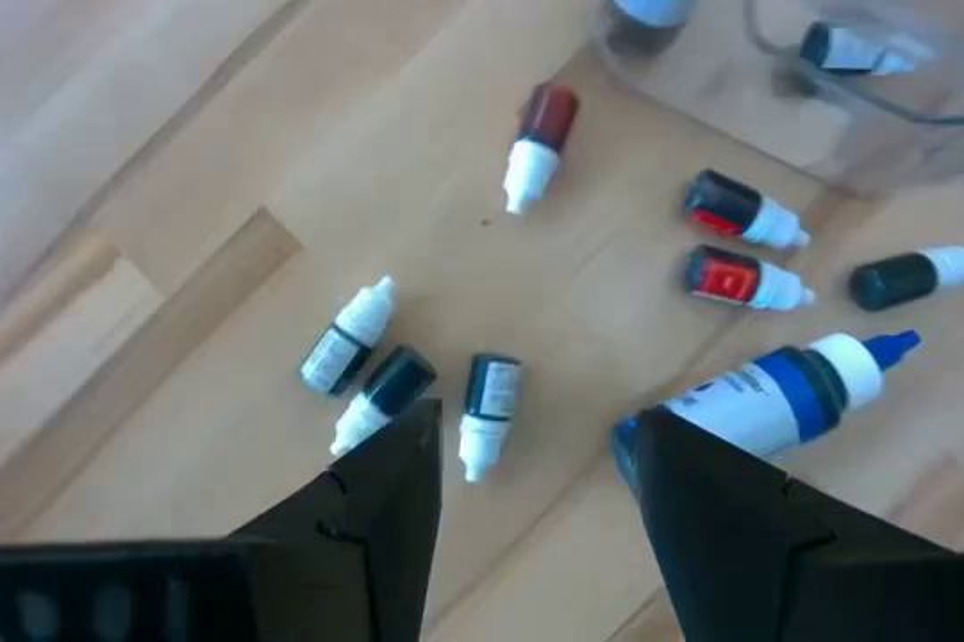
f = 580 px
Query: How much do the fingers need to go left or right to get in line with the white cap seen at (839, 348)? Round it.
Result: The lateral move that lines the hand up with the white cap seen at (839, 348) is 12 cm right.
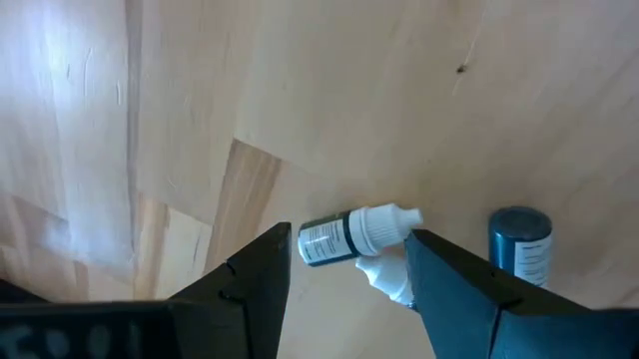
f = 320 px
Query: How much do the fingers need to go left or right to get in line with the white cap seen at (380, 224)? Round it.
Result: The lateral move that lines the hand up with the white cap seen at (380, 224) is 1 cm right.
